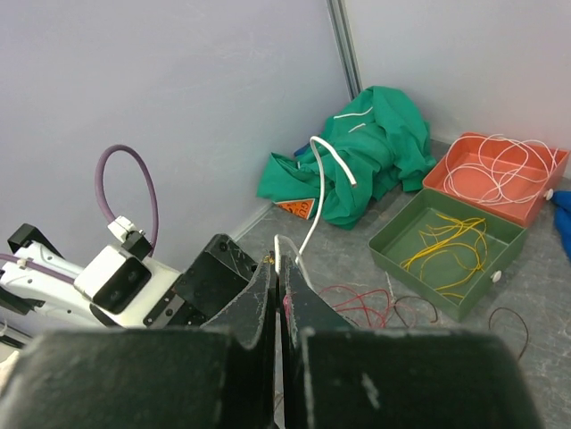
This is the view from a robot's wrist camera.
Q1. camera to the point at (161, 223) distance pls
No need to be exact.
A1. 827 millimeters

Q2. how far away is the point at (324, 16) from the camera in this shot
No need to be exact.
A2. 855 millimeters

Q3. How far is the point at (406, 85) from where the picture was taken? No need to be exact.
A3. 854 millimeters

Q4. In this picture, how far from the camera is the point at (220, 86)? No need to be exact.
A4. 776 millimeters

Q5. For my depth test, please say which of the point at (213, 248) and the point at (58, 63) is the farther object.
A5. The point at (58, 63)

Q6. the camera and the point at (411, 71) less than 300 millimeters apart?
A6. No

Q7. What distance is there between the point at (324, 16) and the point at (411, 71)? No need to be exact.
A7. 255 millimeters

